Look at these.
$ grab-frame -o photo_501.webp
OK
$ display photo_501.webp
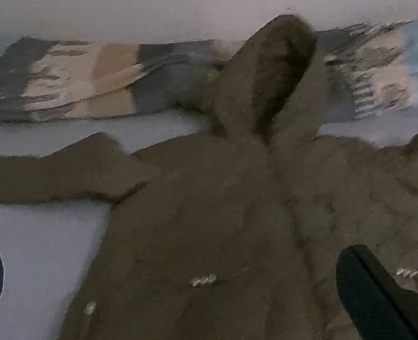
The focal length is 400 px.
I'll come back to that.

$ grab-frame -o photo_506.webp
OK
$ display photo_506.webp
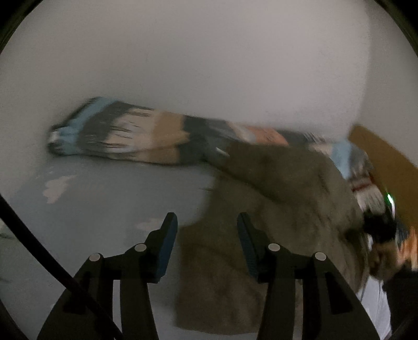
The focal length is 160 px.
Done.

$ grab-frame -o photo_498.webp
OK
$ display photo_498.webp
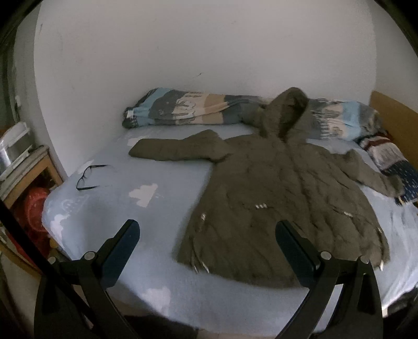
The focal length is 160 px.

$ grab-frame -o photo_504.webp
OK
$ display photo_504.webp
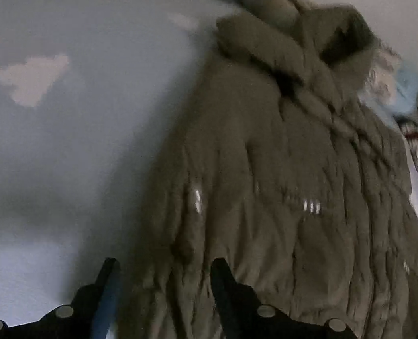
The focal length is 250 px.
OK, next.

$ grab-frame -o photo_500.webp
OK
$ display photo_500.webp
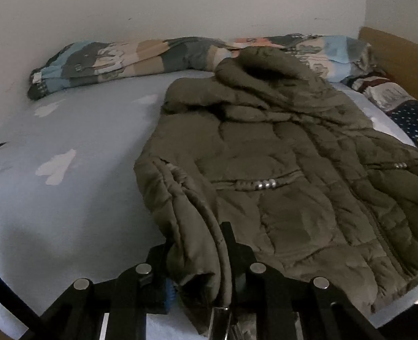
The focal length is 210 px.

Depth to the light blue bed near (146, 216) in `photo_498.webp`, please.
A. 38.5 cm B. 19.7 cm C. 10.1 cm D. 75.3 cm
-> A. 38.5 cm
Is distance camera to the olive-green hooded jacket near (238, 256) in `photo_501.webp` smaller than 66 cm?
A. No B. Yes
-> B. Yes
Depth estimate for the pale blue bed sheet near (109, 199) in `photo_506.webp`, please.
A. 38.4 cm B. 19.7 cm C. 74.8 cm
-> A. 38.4 cm
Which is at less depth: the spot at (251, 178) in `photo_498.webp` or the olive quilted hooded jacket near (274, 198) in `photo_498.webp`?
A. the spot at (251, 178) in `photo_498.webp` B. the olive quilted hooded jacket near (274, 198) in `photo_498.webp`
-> B. the olive quilted hooded jacket near (274, 198) in `photo_498.webp`
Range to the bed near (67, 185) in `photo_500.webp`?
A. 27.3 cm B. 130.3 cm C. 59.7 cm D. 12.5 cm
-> A. 27.3 cm
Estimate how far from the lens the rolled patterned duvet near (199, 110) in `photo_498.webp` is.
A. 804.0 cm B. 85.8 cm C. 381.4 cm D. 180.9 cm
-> B. 85.8 cm
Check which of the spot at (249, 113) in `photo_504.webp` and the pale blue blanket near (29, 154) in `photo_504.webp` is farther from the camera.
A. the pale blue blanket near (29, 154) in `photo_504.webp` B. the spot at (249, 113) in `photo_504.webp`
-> B. the spot at (249, 113) in `photo_504.webp`
